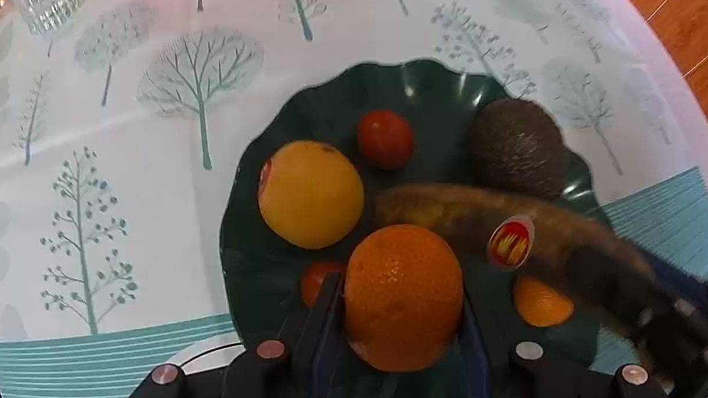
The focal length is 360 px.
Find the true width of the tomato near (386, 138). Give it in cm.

3.3

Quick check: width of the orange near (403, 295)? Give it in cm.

3.5

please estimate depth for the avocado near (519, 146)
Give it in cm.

19.2

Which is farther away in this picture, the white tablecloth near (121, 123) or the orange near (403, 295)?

white tablecloth

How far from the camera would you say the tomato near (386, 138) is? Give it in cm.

20.3

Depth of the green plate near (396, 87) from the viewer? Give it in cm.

22.9

